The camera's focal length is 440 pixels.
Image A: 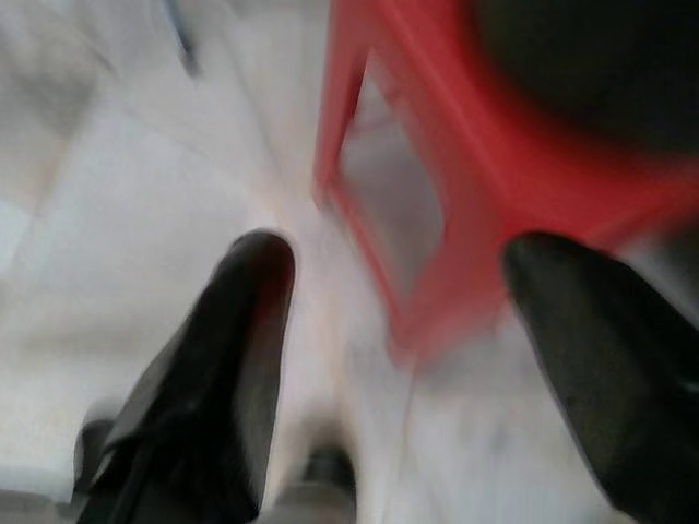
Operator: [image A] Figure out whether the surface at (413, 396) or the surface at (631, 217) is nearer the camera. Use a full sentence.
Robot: Of the surface at (631, 217) and the surface at (413, 396), the lower depth value goes to the surface at (631, 217).
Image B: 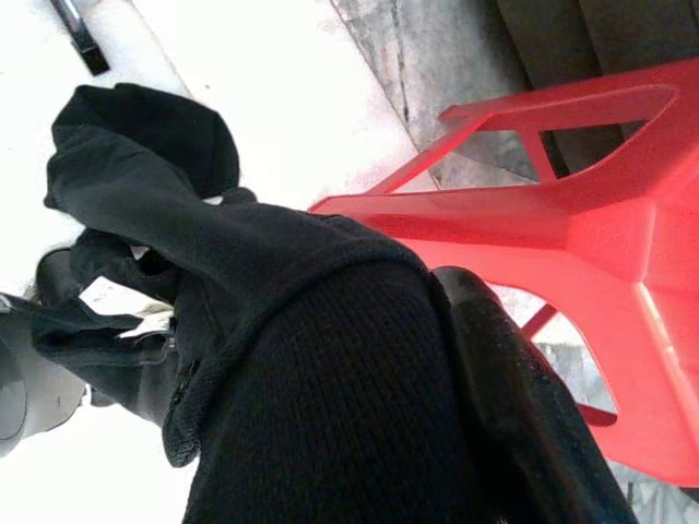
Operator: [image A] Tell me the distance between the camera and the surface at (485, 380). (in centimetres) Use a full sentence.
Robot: The distance from the camera to the surface at (485, 380) comes out to 64.7cm.
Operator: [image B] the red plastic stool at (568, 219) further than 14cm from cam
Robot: yes
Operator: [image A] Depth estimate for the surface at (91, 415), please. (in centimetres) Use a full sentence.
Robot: Seen from the camera, the surface at (91, 415) lies at a depth of 63.8cm.
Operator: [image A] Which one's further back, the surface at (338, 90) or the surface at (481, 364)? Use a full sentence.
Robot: Out of the surface at (338, 90) and the surface at (481, 364), the one further from the camera is the surface at (481, 364).
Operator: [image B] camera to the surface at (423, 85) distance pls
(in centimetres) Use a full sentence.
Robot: The distance from the camera to the surface at (423, 85) comes out to 72.7cm.
